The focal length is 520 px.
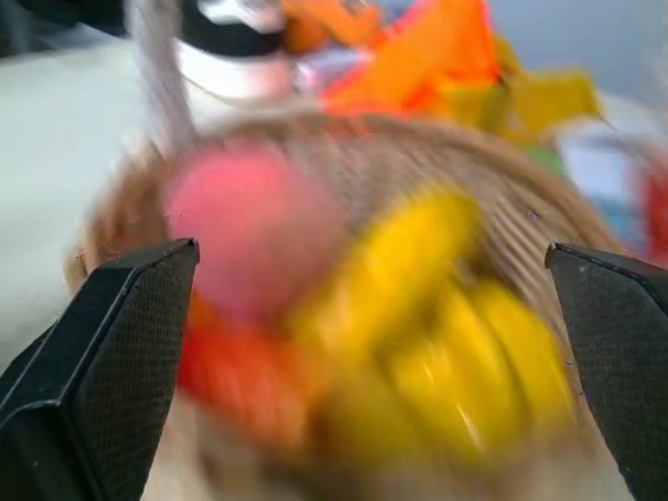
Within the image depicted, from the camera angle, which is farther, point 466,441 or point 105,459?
point 466,441

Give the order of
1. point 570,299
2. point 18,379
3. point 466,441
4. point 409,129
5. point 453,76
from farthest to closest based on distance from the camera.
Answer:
point 453,76
point 409,129
point 466,441
point 570,299
point 18,379

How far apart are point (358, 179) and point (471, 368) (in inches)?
5.00

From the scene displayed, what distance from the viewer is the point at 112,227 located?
7.40 inches

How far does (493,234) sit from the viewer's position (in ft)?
0.789

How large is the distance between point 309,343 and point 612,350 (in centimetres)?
11.8

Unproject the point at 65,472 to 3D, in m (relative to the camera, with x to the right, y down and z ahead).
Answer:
(-0.031, 0.026, 0.059)

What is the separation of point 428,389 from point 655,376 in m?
0.111

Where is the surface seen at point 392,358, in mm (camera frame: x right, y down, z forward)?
(21, 38, 186)

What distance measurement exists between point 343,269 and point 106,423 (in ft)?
0.482

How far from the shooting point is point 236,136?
24.1 cm

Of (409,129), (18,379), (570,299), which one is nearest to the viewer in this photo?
(18,379)

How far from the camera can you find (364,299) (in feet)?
0.629

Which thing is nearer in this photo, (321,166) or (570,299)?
(570,299)

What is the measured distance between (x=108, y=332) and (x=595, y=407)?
7.9cm

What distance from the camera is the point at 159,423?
8.2 centimetres

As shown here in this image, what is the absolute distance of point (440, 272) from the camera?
20.3 cm

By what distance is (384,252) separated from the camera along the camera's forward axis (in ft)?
0.647

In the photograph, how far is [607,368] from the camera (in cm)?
8.4

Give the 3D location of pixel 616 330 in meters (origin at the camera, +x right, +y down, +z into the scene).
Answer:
(0.044, 0.012, 0.081)

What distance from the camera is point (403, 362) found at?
0.186 metres

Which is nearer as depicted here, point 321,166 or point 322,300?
point 322,300

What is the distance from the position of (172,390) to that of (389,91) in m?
0.391
